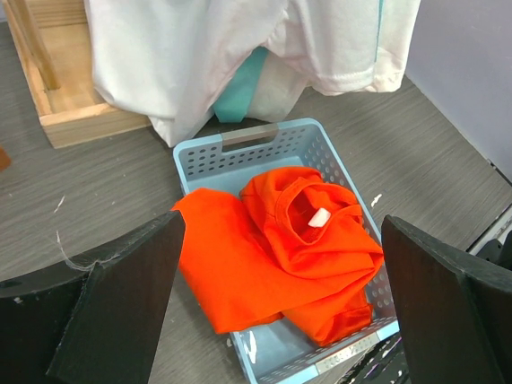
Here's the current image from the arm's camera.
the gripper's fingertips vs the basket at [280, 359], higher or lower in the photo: higher
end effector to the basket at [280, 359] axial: 2 cm
